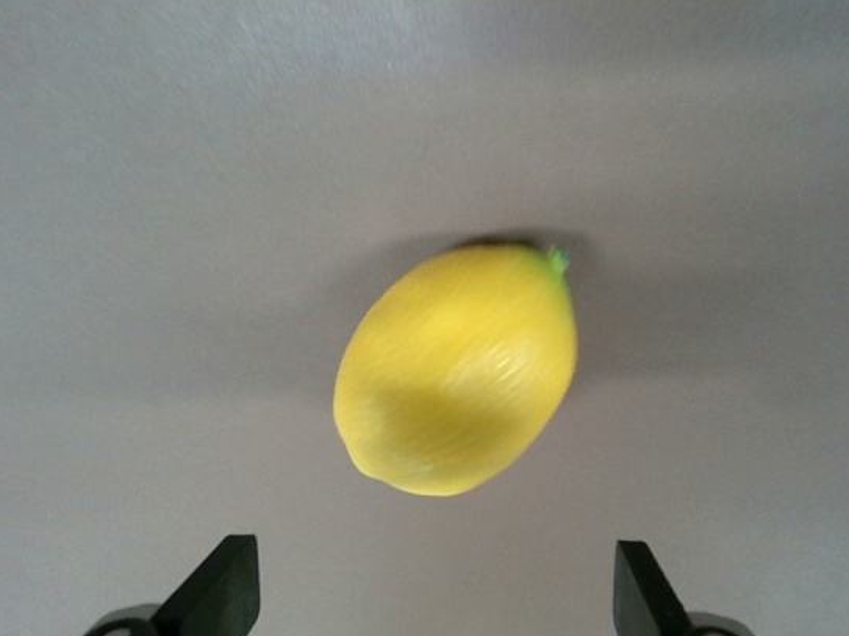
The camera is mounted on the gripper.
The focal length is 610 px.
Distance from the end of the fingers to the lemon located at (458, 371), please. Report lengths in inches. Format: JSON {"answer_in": 2.1}
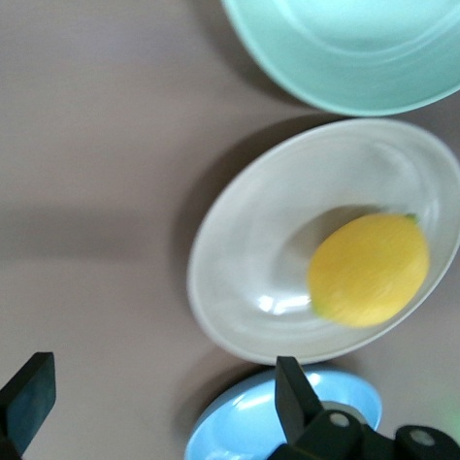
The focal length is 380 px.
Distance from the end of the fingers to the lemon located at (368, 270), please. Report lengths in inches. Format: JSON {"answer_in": 6.1}
